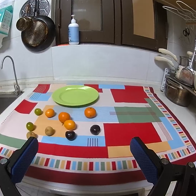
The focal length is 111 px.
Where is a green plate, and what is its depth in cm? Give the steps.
Pixel: (75, 95)
Endpoints: (51, 96), (98, 95)
Size in the image = sqrt((98 - 51)**2 + (96 - 95)**2) = 47 px
True size ~ 22.4 cm
Depth = focal length * true size / size in the image = 111 * 22.4 / 47 = 52.9 cm
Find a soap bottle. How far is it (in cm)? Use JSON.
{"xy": [73, 32], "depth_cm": 52.6}
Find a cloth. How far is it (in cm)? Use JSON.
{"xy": [129, 135], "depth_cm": 31.5}
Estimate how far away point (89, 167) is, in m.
0.230
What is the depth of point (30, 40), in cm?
50.5
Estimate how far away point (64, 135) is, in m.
0.324
